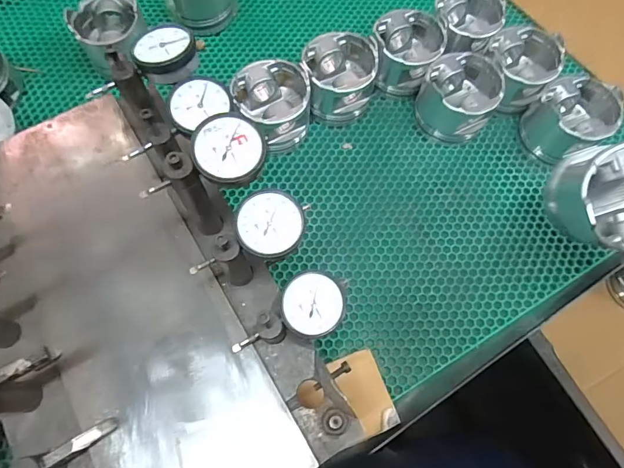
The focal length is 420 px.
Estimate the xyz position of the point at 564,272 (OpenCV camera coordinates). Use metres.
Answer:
(0.334, 0.051, 0.552)

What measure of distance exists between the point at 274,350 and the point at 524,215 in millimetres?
413

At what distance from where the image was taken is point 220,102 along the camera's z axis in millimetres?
366

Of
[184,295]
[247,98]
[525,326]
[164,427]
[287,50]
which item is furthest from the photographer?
[287,50]

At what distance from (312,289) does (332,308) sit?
2.3 centimetres

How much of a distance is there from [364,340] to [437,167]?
273 millimetres

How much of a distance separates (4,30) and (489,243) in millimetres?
874

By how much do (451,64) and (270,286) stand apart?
0.412 meters

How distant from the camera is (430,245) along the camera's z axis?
554 millimetres

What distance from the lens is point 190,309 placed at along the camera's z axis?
1.228 feet

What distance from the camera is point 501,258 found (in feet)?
1.811

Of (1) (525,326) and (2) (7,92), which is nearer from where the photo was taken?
(1) (525,326)

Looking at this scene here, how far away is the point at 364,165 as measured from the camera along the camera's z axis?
1.957 ft

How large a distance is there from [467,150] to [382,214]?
17.5 centimetres

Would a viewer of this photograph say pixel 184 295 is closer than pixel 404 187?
Yes

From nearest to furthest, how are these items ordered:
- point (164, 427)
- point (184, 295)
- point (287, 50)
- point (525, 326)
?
point (164, 427) → point (184, 295) → point (525, 326) → point (287, 50)

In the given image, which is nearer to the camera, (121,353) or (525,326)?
(121,353)

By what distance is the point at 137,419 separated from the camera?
34.3 cm

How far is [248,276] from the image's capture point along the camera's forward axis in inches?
15.13

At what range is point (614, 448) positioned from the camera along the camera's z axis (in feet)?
1.926

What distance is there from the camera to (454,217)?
572 millimetres

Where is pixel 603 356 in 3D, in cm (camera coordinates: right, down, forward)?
(61.0, 25.6, 87.4)

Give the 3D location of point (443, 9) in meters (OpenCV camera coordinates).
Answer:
(0.196, -0.334, 0.622)
